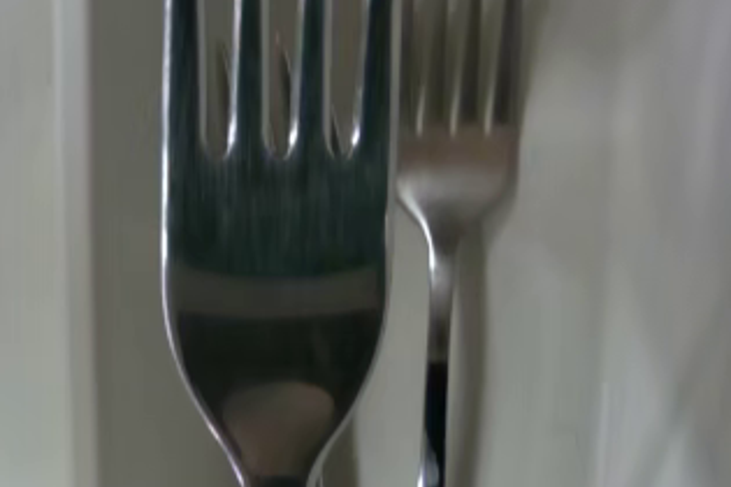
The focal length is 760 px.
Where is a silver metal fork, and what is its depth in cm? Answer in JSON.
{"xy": [274, 202], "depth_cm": 8.4}
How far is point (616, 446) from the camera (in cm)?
15.0
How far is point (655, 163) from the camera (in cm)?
14.2
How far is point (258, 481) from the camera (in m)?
0.088
